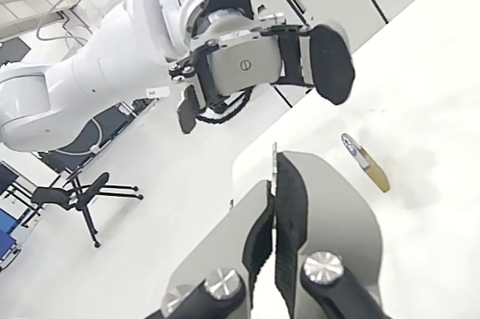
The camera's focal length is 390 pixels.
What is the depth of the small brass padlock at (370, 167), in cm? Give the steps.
True size ≈ 6.9 cm
Opposite edges: (342, 133), (389, 189)
Size in the image = √((389 − 342)² + (189 − 133)²) = 73 px
Distance from the camera = focal length × true size / size in the image = 390 × 6.9 / 73 = 36.9 cm
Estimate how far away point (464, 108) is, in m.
0.358
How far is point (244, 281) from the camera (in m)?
0.089
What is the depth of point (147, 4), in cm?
40.8
